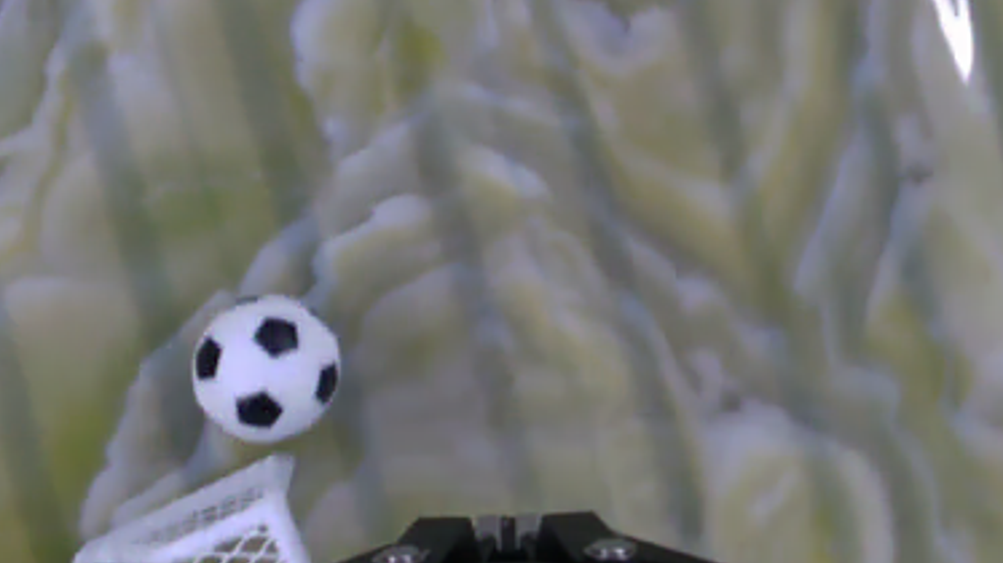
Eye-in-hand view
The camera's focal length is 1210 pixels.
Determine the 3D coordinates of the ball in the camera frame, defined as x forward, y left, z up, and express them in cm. [28.7, 5.8, -3.5]
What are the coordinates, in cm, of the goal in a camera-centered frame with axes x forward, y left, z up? [26.0, 6.5, -6.9]
